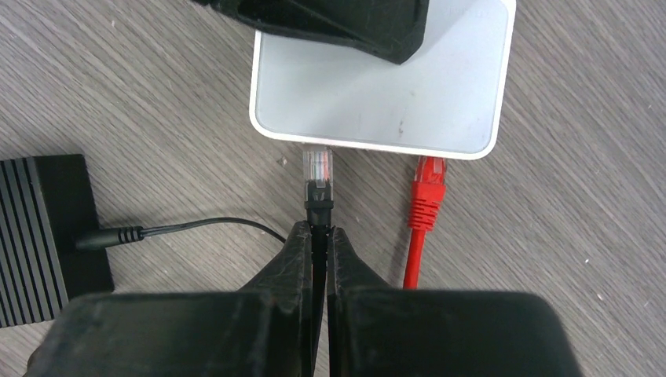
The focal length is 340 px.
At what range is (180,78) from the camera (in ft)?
0.50

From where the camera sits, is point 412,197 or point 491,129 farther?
point 412,197

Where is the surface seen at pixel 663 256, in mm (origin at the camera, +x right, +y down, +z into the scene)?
(176, 34, 177)

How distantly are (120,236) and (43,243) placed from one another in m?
0.03

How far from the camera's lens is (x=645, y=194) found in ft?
0.57

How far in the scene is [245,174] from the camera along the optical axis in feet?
0.52

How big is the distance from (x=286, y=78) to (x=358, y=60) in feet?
0.10

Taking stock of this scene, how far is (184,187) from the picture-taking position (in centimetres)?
15.8

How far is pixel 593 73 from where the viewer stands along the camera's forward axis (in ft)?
0.54

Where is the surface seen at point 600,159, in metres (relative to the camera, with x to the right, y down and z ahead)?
(0.137, -0.017, 0.169)

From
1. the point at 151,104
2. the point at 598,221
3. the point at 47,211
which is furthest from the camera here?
the point at 598,221

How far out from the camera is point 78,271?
14.0 centimetres

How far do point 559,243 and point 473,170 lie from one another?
0.200 feet

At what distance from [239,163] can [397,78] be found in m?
0.08

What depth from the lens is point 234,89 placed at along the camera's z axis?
0.15m

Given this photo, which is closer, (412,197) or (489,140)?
(489,140)

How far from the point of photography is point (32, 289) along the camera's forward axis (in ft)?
0.43

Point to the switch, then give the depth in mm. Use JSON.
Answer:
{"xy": [377, 94], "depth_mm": 136}
